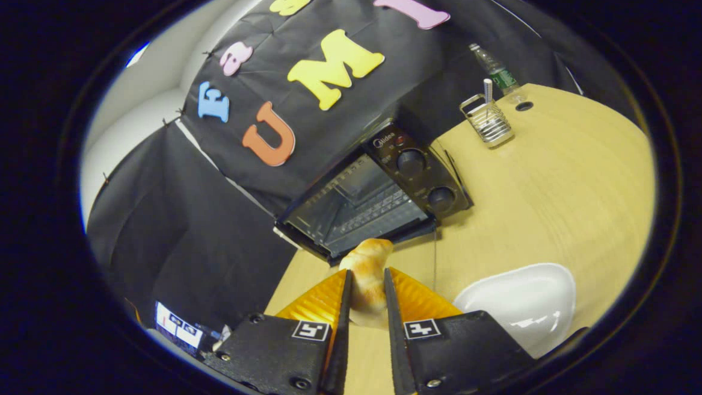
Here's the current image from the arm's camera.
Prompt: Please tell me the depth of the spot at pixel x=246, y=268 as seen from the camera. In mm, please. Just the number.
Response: 1023

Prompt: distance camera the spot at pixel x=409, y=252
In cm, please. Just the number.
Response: 32.0

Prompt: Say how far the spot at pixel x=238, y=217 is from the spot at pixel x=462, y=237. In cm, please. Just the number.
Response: 109.0

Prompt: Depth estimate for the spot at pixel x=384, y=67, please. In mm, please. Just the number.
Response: 556

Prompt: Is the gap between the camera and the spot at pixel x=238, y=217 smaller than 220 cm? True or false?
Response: True

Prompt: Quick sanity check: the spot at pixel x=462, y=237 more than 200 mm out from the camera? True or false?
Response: True

